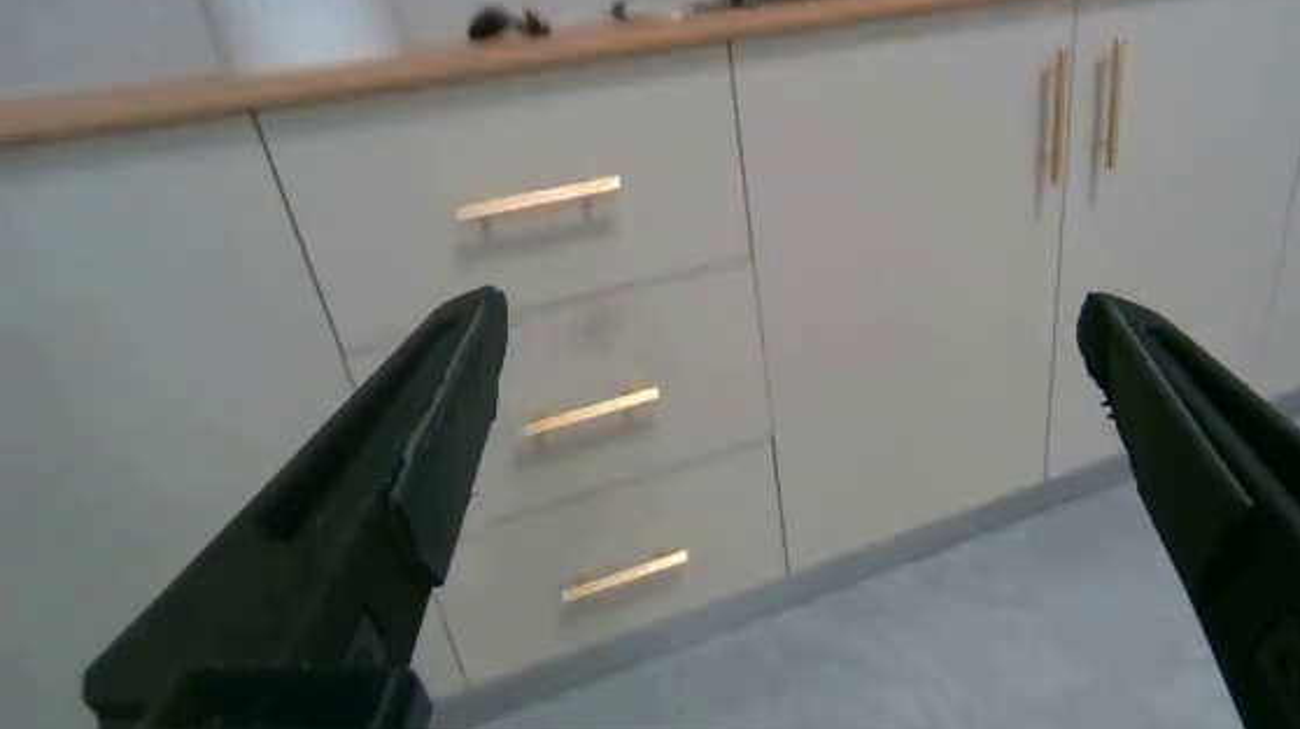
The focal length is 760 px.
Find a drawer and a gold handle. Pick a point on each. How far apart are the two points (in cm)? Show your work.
Drawer: at (597, 541), depth: about 89.8 cm
Gold handle: at (669, 562), depth: about 93.4 cm
Offset across the image: about 8.9 cm
Depth offset = 93.4 - 89.8 = 3.6 cm
Straight-line distance = sqrt(offset across the image^2 + depth offset^2) = sqrt(8.9^2 + 3.6^2) = 9.6 cm
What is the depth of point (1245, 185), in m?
1.09
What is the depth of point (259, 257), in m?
0.65
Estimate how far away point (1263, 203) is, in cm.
112.6
